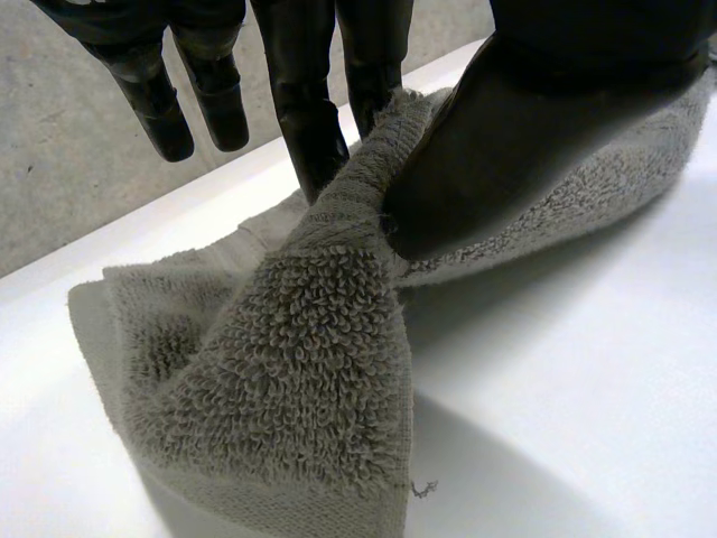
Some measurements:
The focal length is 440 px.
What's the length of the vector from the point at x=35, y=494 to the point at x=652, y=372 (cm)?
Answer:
Approximately 34.5cm.
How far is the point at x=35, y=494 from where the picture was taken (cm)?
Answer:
Maybe 25.6cm.
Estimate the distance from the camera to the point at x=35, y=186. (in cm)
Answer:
Looks like 54.1cm.
